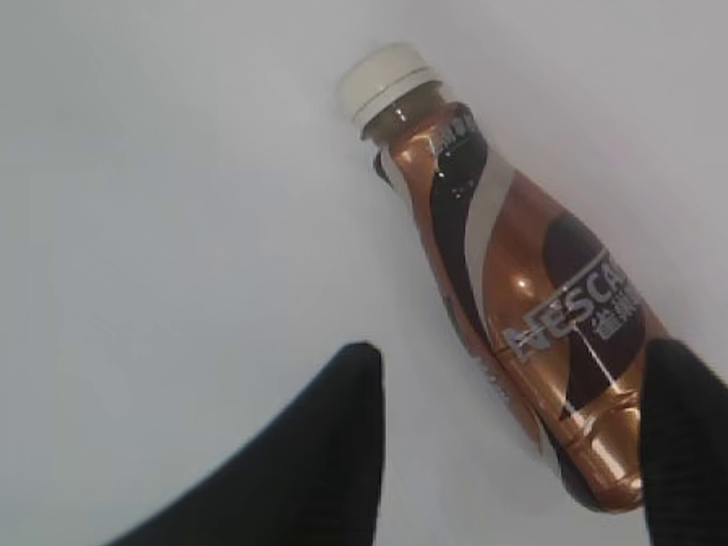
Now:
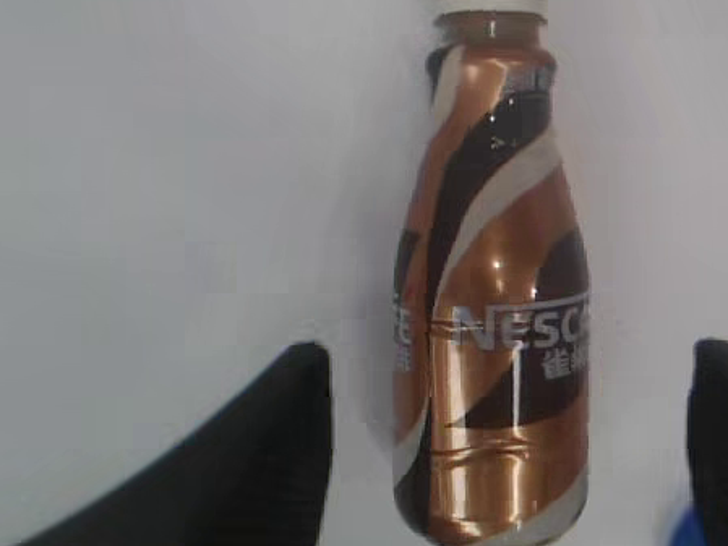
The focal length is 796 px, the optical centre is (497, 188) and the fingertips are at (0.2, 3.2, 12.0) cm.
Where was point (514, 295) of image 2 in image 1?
[542, 294]
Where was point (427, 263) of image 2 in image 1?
[465, 313]
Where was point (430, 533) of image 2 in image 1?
[606, 506]
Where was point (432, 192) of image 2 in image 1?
[437, 257]
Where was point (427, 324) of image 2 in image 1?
[494, 358]
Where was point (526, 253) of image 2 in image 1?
[528, 258]
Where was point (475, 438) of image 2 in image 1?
[589, 413]
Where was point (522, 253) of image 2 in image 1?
[526, 259]
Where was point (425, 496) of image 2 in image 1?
[583, 481]
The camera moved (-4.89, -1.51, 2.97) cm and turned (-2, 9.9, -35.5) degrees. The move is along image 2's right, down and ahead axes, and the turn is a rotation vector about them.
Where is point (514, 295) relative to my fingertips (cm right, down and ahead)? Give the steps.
In image 1: (542, 294)
Lens distortion: small
Without the rotation = (542, 294) rotated by (2, -9.9, 35.5) degrees = (350, 233)
Disparity in x = 350 - 514 = -164 px
Pixels from centre = 350 - 497 = -147 px
Depth = (focal length · move right - pixels from centre · move ahead) / disparity = (796 · (-4.89) - (-147) · 2.97) / (-164) = (-3892.44 - (-436.59)) / (-164) = -3455.85 / (-164) = 21.1 cm
Right of the camera = (x - centre x) · depth / focal length = (514 - 497) · 21.1 / 796 = 0.5 cm
Down from the camera = (y - centre y) · depth / focal length = (295 - 188) · 21.1 / 796 = 2.8 cm
From the fingertips = (right, down, depth) - fingertips = (0.5, 2.8, 21.1) - (0.2, 3.2, 12.0) = (0.3, -0.4, 9.1) cm
If I closed now, would that point be between the fingertips? no
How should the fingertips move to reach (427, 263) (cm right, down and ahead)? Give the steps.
In image 1: (465, 313)
Lens distortion: small
Without the rotation = (465, 313) rotated by (2, -9.9, 35.5) degrees = (273, 205)
Disparity in x = 273 - 427 = -154 px
Pixels from centre = 273 - 497 = -224 px
Depth = (focal length · move right - pixels from centre · move ahead) / disparity = (796 · (-4.89) - (-224) · 2.97) / (-154) = (-3892.44 - (-665.28)) / (-154) = -3227.16 / (-154) = 21.0 cm
Right of the camera = (x - centre x) · depth / focal length = (427 - 497) · 21.0 / 796 = -1.8 cm
Down from the camera = (y - centre y) · depth / focal length = (263 - 188) · 21.0 / 796 = 2.0 cm
From the fingertips = (right, down, depth) - fingertips = (-1.8, 2.0, 21.0) - (0.2, 3.2, 12.0) = (-2.0, -1.2, 9.0) cm
If I closed now, would that point be between the fingertips? no
